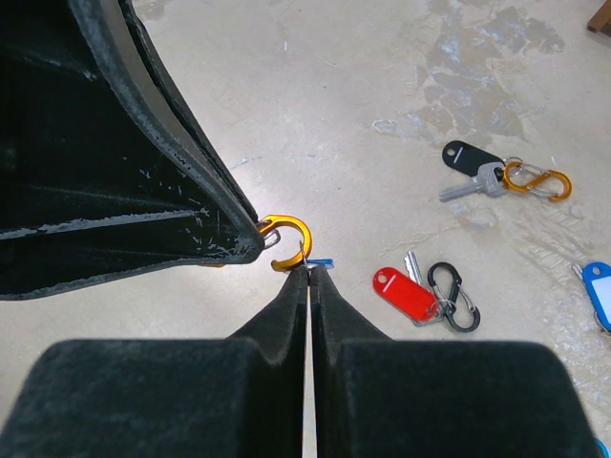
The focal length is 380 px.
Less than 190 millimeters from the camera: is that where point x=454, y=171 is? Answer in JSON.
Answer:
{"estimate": false}
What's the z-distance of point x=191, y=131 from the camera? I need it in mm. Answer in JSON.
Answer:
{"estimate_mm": 104}
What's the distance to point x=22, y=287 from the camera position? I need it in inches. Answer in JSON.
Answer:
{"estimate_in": 3.5}
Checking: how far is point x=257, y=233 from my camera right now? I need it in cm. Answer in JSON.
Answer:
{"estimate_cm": 12.7}
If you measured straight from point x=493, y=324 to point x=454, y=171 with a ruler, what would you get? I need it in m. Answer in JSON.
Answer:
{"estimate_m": 0.115}
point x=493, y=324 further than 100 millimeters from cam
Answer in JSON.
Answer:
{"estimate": true}
